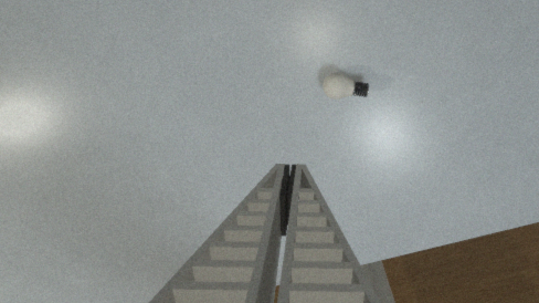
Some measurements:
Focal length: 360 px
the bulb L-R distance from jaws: right: 1.5 inches
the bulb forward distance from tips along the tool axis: 9.9 inches
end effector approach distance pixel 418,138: 10.8 inches
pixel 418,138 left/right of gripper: right
